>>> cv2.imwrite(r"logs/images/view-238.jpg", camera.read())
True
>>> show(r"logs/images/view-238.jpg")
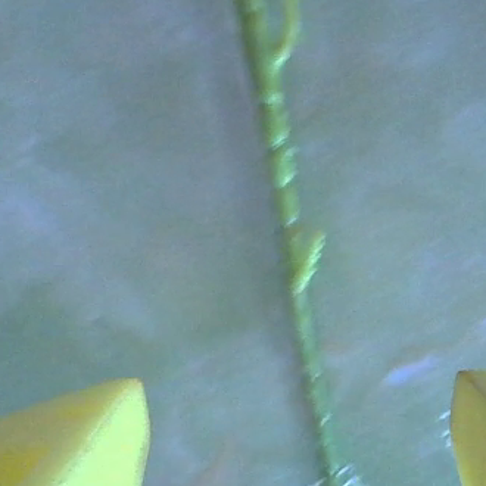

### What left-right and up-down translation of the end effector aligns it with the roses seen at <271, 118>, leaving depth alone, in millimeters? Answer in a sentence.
The sideways and vertical offset from the gripper's axis to the roses seen at <271, 118> is 6 millimetres left and 27 millimetres up.

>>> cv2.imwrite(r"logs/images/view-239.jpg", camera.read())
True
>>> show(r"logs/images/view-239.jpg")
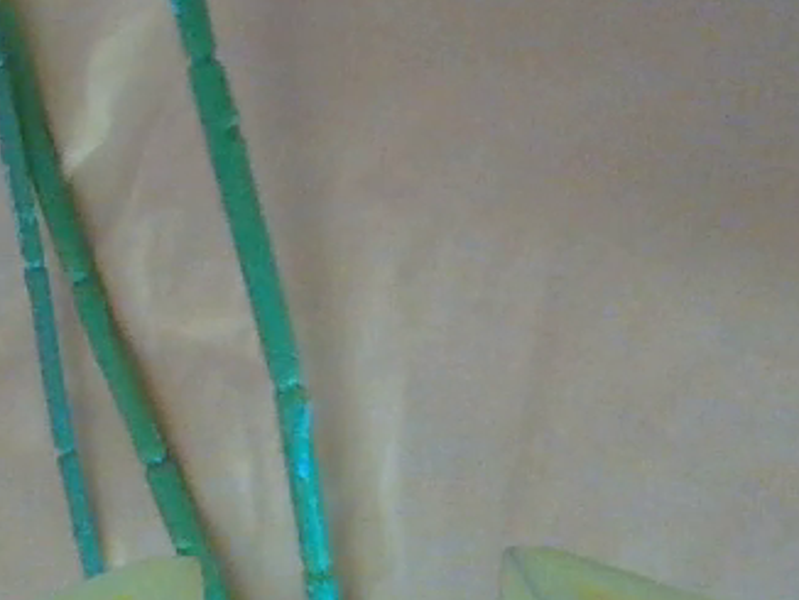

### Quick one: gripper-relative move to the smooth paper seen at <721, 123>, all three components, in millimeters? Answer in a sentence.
Relative to the jaws and in their own frame, the smooth paper seen at <721, 123> is 49 millimetres right, 32 millimetres up and 50 millimetres forward.

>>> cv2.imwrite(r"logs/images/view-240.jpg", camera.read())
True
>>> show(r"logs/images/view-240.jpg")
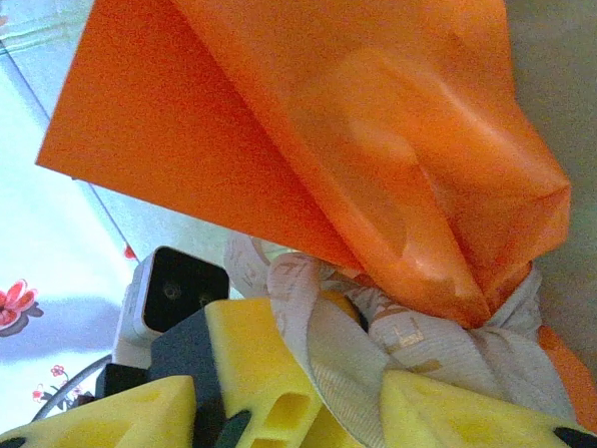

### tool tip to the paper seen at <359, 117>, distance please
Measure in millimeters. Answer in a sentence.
Distance from the claw tips to the paper seen at <359, 117> is estimated at 64 millimetres.

